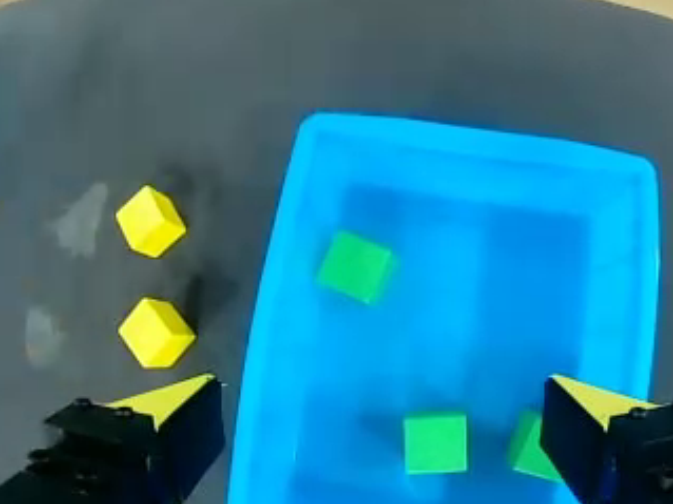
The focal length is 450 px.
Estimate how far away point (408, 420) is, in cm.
19.5
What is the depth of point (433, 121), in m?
0.28
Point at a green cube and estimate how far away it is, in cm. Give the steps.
Pixel: (357, 264)
Edges: (327, 255), (385, 280)
Size in the image = √((385 − 327)² + (280 − 255)²) = 63 px
True size ≈ 3.2 cm
Depth = focal length × true size / size in the image = 450 × 3.2 / 63 = 22.9 cm
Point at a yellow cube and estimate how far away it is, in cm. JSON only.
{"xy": [152, 222], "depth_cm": 24.3}
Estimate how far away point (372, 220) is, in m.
0.26
